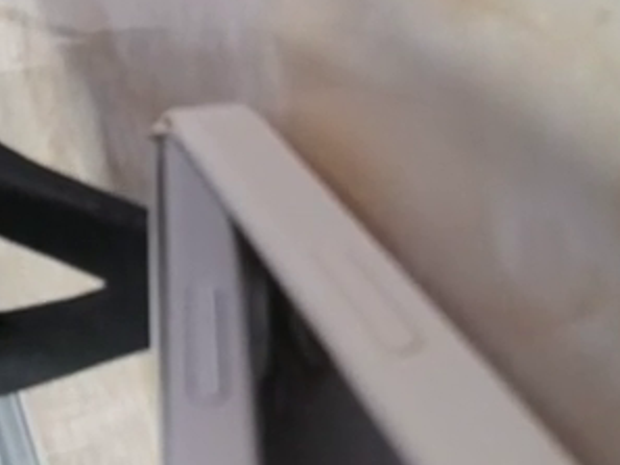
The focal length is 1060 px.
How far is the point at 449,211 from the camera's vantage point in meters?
0.103

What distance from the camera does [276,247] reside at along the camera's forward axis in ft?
0.343

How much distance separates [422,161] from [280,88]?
33 mm

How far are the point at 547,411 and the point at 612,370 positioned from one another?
0.41 inches

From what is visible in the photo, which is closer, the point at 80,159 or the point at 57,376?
the point at 57,376

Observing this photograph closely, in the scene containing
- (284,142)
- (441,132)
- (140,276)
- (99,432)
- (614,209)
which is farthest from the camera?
(99,432)

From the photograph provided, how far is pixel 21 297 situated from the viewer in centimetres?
33.3

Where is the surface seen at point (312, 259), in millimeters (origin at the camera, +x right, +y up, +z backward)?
(0, -3, -103)

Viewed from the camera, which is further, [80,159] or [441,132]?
[80,159]

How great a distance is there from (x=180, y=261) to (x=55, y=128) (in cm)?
15.9

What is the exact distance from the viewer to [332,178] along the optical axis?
125mm

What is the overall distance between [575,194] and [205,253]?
0.125ft

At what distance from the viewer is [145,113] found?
18.6cm

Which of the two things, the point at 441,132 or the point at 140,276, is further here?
the point at 140,276

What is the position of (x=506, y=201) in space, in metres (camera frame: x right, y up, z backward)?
(0.017, 0.003, -0.095)

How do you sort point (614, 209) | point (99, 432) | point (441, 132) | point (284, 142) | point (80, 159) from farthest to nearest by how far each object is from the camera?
1. point (99, 432)
2. point (80, 159)
3. point (284, 142)
4. point (441, 132)
5. point (614, 209)

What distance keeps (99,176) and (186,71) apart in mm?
64

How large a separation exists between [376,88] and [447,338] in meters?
0.033

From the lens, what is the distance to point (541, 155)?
8.9 centimetres

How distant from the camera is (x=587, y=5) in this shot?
0.266 ft

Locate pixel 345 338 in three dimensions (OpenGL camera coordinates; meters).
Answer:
(0.003, -0.009, -0.092)

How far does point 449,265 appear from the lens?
105mm

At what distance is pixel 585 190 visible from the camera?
3.34 inches
